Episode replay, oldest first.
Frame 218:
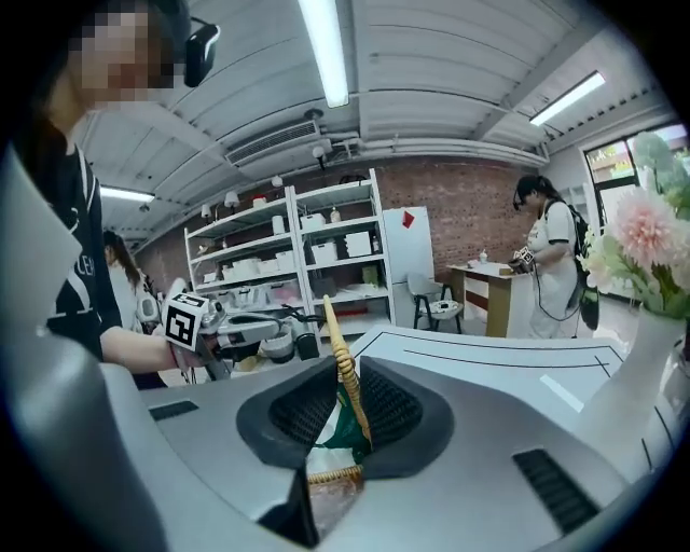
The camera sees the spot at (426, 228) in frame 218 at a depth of 1.74 m.
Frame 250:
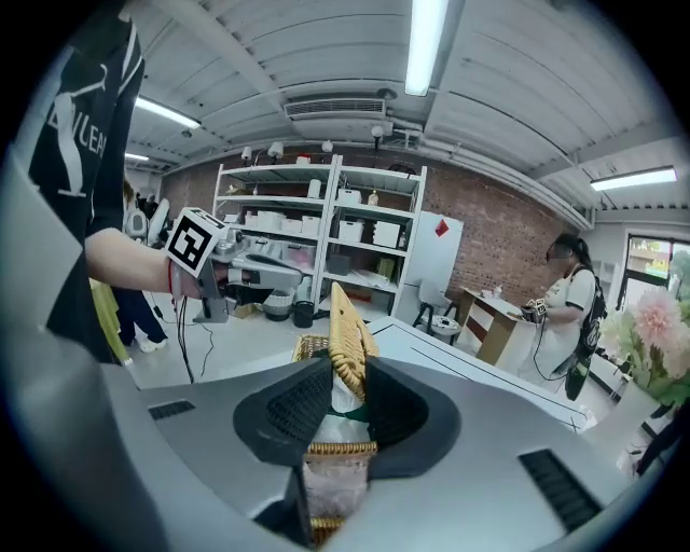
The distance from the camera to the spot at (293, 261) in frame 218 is 1.94 m.
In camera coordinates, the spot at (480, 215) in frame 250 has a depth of 2.02 m.
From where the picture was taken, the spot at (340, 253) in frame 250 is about 2.49 m away.
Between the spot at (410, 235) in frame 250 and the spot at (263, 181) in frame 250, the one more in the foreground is the spot at (410, 235) in frame 250.
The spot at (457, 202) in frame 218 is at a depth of 2.21 m.
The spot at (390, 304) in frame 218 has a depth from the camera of 1.84 m.
